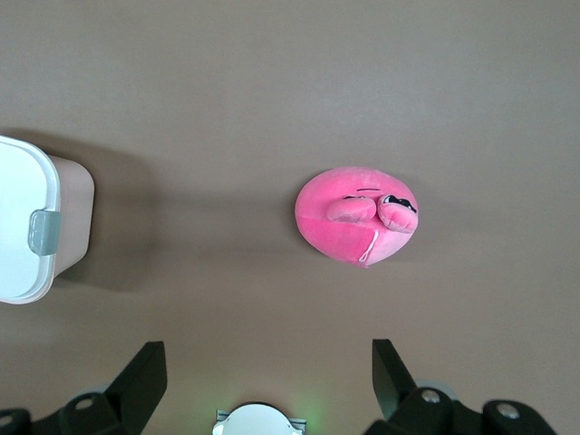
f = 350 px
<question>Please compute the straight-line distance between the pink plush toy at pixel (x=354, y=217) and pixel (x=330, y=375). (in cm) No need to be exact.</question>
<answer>40</answer>
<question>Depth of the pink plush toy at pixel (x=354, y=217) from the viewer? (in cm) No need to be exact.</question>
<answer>44</answer>
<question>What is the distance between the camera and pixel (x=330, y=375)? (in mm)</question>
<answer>692</answer>
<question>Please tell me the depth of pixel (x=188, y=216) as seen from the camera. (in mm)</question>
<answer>640</answer>
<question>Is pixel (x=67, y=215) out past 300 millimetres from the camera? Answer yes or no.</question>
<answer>yes</answer>
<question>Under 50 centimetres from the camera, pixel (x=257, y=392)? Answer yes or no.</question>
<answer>no</answer>
